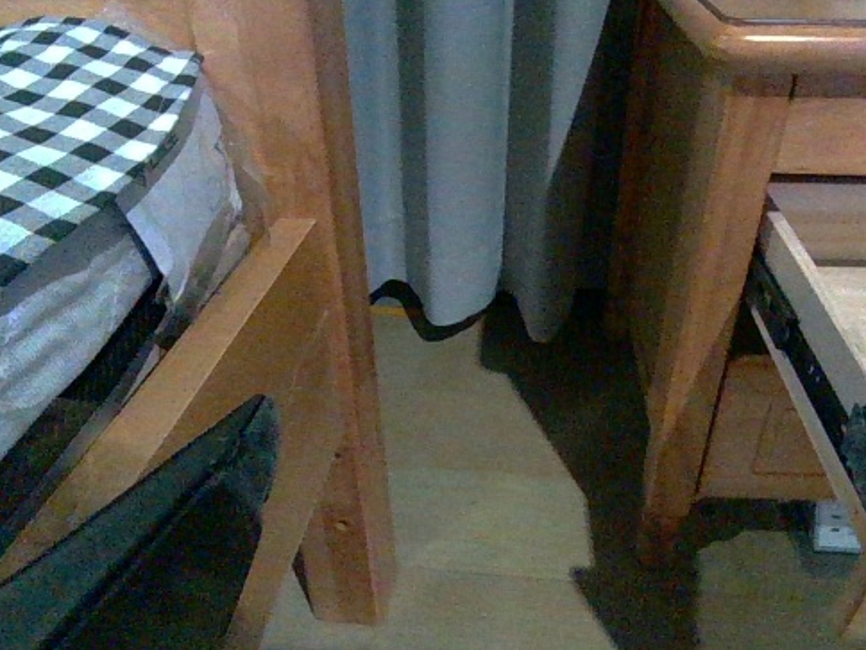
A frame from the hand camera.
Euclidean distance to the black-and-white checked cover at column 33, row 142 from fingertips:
0.248 m
